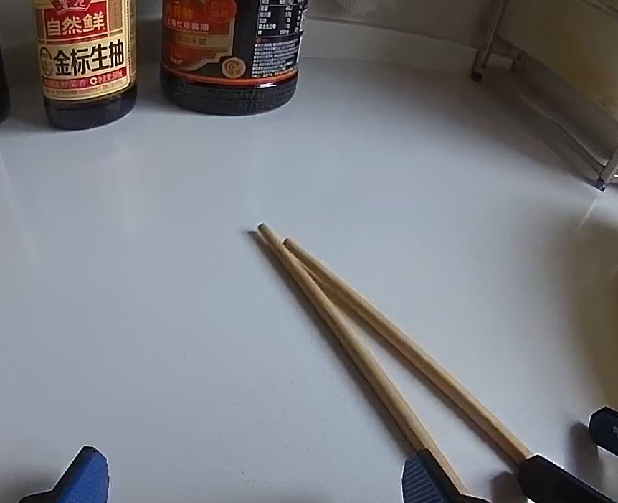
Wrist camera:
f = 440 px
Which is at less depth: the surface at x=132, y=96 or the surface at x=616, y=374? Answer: surface at x=616, y=374
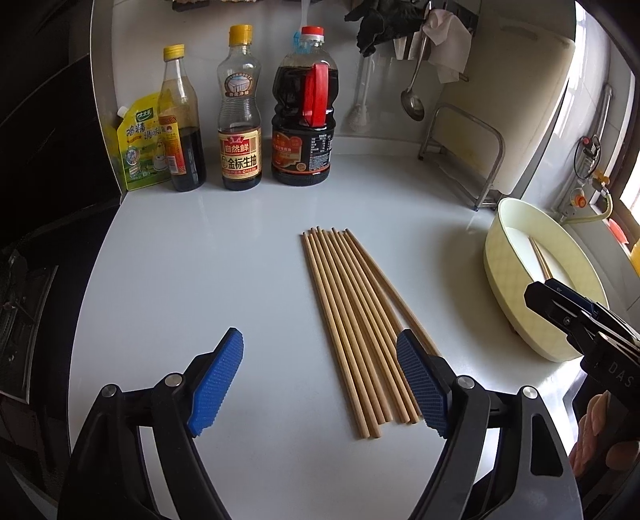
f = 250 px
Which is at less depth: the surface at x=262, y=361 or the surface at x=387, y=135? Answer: surface at x=262, y=361
